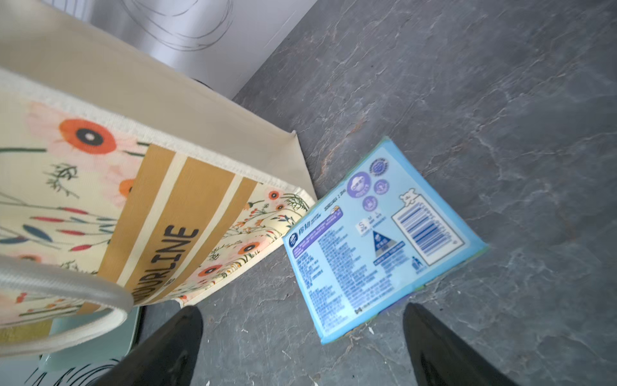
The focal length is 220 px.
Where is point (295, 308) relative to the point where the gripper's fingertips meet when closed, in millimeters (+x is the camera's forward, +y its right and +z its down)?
(171, -9, 83)

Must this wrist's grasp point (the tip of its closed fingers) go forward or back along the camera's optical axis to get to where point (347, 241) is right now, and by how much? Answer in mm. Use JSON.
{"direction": "forward", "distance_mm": 76}

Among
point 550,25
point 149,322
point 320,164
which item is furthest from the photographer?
point 149,322

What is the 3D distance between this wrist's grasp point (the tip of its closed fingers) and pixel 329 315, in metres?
0.09

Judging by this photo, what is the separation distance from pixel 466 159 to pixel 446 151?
17 mm

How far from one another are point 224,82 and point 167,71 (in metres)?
0.36

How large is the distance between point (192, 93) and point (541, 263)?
0.30 meters

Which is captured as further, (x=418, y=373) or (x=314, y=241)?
(x=314, y=241)

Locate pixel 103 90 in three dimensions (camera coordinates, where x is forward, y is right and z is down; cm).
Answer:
(14.5, -13.3, -6.4)

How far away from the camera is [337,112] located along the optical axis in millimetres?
292

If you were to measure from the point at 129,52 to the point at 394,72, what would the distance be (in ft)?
0.85

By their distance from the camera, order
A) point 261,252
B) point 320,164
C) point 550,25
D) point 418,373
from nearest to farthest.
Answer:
point 418,373
point 550,25
point 320,164
point 261,252

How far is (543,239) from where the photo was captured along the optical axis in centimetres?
14.6

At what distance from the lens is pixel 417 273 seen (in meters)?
0.14

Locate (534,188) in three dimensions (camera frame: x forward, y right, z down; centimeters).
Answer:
(15.4, 16.7, -0.3)

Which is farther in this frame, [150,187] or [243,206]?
[243,206]

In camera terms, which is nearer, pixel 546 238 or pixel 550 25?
pixel 546 238

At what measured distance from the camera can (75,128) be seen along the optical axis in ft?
0.45

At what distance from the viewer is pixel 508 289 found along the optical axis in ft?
0.50

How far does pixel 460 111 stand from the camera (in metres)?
0.20

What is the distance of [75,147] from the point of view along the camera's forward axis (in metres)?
0.14

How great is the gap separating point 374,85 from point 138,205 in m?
0.28

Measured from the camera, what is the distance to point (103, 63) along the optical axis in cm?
15.6

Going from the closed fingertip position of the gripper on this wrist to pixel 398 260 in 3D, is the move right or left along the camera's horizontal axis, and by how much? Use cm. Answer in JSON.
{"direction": "right", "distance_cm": 6.5}

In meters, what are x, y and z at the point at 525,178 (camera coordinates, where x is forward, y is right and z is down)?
(0.158, 0.165, -0.009)

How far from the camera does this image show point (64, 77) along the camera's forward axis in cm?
13.3

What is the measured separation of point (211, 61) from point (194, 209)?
40.3 cm
